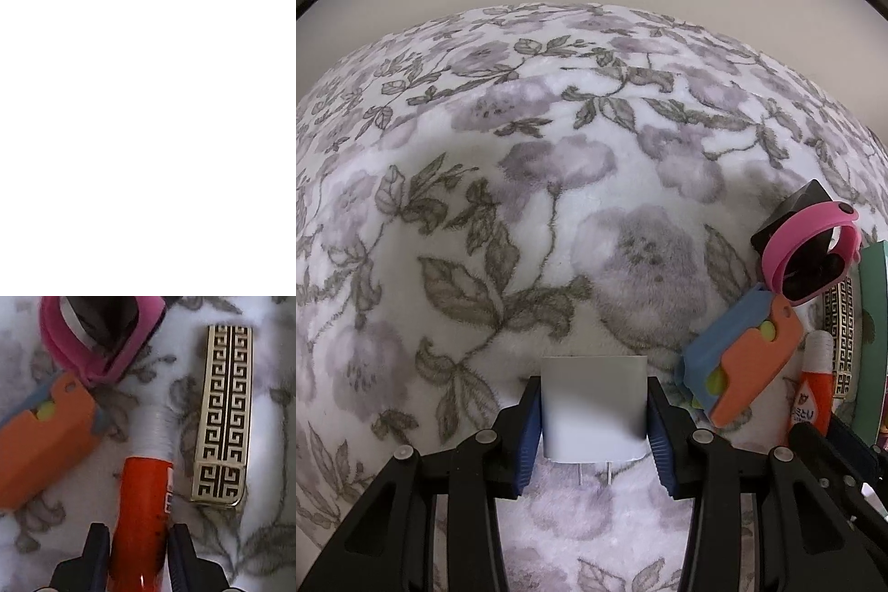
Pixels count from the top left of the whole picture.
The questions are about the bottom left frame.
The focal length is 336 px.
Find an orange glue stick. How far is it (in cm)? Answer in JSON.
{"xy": [142, 530], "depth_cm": 11.1}
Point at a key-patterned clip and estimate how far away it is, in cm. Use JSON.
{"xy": [224, 430], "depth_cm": 12.8}
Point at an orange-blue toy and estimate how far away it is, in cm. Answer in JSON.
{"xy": [42, 451], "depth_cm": 13.7}
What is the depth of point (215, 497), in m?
0.121
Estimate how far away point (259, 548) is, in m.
0.125
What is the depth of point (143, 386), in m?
0.158
